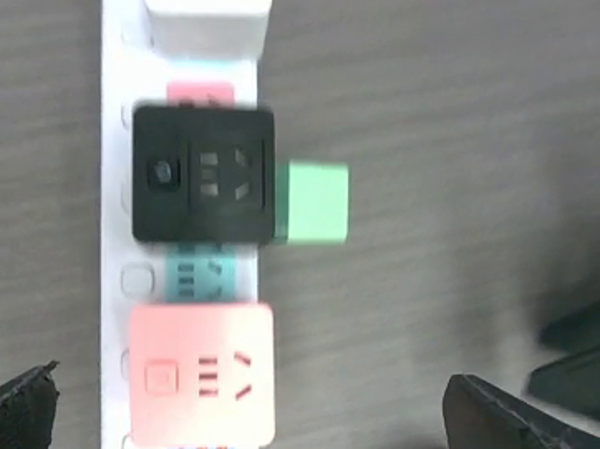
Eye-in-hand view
Of the two ends of the x-interval covering the pink cube plug @ (203, 373) and the green cube @ (314, 204), which, left or right, is set by the pink cube plug @ (203, 373)? Answer in JSON. Answer: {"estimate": "left"}
Which way would a fan aimed from the green cube @ (314, 204) at the white plug @ (211, 2) push the air, left or right as seen by the camera? Answer in JSON. Answer: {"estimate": "left"}
Measuring distance in pixels from the image's bottom edge, which of the pink cube plug @ (203, 373) or the white plug @ (211, 2) is farther? Answer in JSON. Answer: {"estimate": "the white plug"}
Would cropping away the left half of this picture keep the pink cube plug @ (203, 373) in view? Answer in JSON. Answer: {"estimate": "no"}
Which way should the camera pan to bring the black cube plug @ (204, 176) to the centre of the view, left or right? Answer in JSON. Answer: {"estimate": "left"}
If y grows downward from the top of the photo, does the black cube plug @ (204, 176) have a smaller y than the pink cube plug @ (203, 373)? Answer in JSON. Answer: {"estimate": "yes"}
